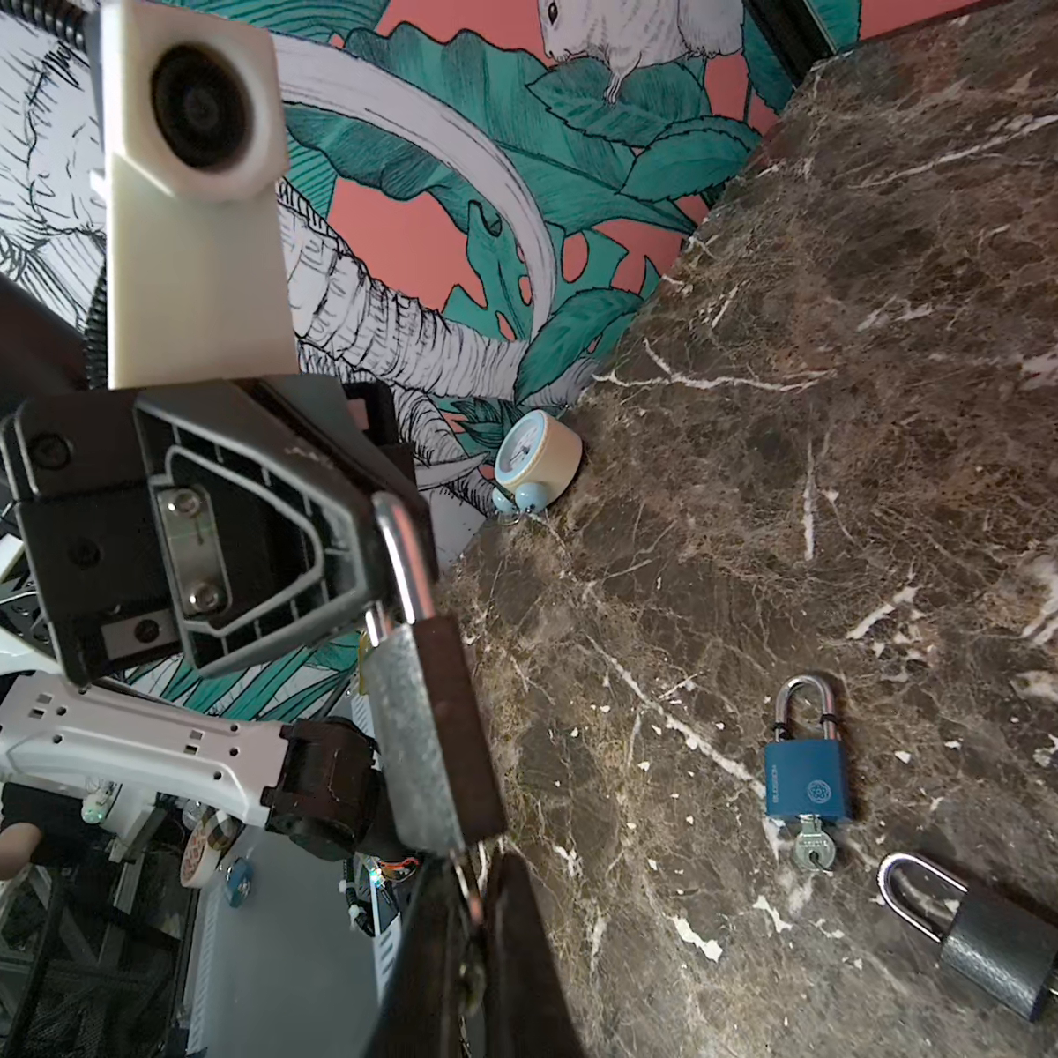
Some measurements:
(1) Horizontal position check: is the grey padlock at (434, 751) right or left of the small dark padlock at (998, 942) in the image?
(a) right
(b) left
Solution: (b)
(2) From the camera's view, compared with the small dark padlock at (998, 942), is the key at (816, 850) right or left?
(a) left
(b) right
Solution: (a)
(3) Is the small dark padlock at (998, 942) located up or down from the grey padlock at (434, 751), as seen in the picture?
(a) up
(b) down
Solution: (b)
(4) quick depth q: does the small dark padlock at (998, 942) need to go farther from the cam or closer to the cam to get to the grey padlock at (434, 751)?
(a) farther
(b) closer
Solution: (b)
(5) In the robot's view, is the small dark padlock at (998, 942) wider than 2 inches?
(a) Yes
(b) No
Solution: (b)
